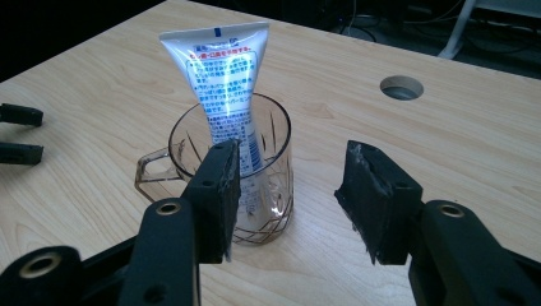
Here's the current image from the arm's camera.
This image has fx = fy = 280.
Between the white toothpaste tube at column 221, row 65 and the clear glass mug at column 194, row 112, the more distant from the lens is the clear glass mug.
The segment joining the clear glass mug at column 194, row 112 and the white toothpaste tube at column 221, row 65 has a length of 4.6cm.
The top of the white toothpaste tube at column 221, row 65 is 15.2cm above the table.
